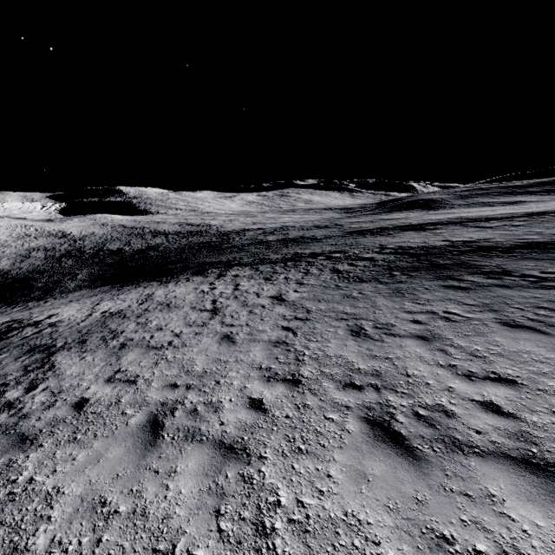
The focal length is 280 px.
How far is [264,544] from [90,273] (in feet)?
192

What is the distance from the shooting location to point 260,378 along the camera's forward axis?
6.48 metres

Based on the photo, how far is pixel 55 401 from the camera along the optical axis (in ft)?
21.4

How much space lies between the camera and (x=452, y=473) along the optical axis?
360 cm

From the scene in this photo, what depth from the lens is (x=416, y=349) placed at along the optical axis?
7008 mm

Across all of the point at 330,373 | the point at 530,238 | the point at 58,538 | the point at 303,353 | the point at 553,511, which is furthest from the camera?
the point at 530,238

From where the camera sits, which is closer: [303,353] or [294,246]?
[303,353]

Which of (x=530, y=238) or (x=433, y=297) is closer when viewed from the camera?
(x=433, y=297)

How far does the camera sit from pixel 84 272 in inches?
2048

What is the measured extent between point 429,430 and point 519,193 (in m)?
97.8

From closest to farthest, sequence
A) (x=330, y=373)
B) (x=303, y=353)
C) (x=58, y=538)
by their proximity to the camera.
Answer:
(x=58, y=538)
(x=330, y=373)
(x=303, y=353)

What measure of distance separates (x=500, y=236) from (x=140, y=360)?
910 inches

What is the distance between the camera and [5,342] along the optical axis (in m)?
13.2

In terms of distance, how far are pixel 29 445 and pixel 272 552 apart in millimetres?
4982

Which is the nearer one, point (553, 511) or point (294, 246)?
point (553, 511)

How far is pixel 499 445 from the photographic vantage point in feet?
12.9

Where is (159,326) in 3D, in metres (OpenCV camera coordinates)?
(-4.94, 2.06, 11.67)

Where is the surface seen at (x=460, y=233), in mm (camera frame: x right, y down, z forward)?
(15078, -3617, 22922)

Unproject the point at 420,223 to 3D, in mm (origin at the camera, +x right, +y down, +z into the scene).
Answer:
(18137, -6891, 35281)

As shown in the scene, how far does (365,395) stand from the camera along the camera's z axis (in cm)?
539

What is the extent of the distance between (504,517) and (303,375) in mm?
3884

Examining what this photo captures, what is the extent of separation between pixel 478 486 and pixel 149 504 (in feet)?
13.6

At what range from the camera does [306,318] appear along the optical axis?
10281mm
